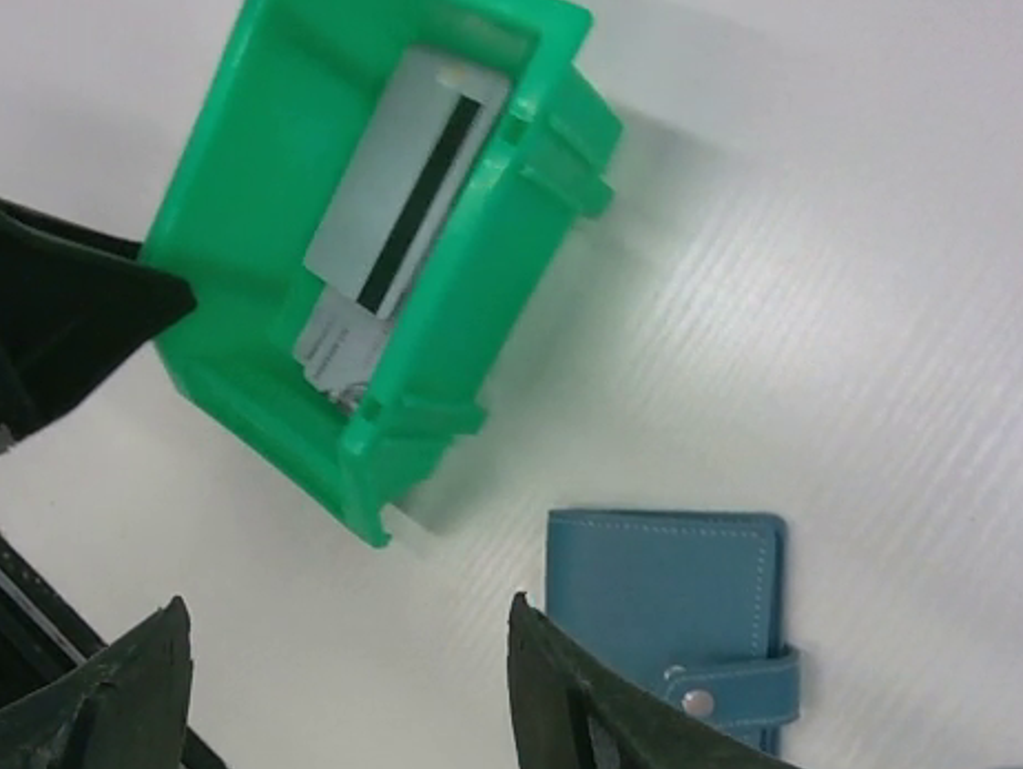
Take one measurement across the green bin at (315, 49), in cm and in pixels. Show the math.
True span ≈ 12.9 cm
Opposite edges: (199, 115), (523, 303)
Span in pixels = √((523 − 199)² + (303 − 115)²) = 375 px
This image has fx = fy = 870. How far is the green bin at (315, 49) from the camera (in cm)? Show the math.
Distance = focal length × true span ÷ span in pixels = 870 × 12.9 ÷ 375 = 29.9 cm
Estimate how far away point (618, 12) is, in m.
0.299
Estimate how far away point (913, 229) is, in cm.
25.7
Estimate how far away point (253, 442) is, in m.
0.329
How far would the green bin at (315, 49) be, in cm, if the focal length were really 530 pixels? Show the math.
Distance = focal length × true span ÷ span in pixels = 530 × 12.9 ÷ 375 = 18.2 cm
